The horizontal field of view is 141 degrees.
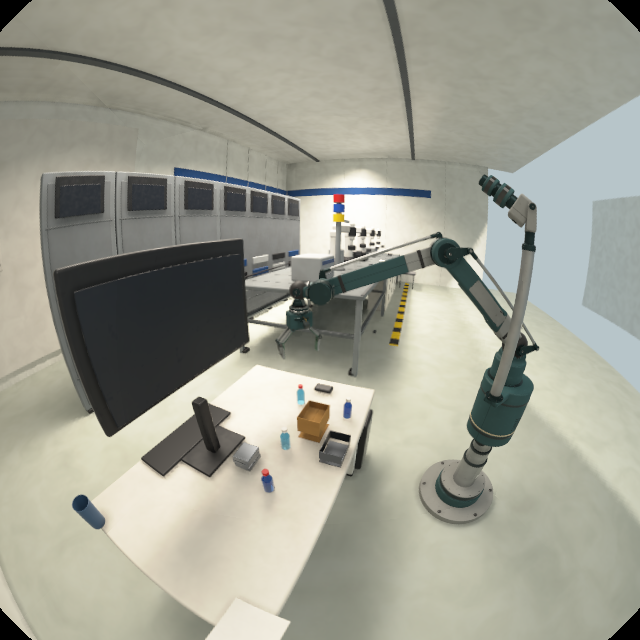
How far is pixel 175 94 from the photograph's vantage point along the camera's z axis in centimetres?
278.9

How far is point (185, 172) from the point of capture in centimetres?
464.0

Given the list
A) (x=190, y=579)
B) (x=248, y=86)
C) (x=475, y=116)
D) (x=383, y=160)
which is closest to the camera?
(x=190, y=579)

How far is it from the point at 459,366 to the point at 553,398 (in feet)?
4.532

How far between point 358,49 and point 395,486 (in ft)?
15.867

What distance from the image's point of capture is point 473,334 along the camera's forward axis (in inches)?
160.76

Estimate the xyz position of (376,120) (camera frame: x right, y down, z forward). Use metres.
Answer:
(1.275, -4.502, 4.555)

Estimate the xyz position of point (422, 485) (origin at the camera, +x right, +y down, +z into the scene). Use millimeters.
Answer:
(695, 1122, 1417)

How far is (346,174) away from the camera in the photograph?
26.532 feet

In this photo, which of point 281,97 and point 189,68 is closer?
point 189,68

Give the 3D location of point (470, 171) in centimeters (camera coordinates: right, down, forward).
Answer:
(494.9, -488.3, 655.9)

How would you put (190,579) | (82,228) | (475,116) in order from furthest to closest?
1. (475,116)
2. (82,228)
3. (190,579)

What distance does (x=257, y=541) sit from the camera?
0.571 meters

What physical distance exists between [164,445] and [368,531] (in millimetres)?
1226

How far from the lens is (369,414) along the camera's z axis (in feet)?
5.285

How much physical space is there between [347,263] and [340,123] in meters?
5.788

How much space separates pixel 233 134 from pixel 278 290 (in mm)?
5353

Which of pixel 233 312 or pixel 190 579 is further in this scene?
pixel 233 312

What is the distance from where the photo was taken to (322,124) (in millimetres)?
4973

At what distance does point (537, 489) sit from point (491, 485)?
452 mm

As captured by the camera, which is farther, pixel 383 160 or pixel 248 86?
pixel 383 160

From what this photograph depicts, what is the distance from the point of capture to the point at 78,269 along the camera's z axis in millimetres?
397

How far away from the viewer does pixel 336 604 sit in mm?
722
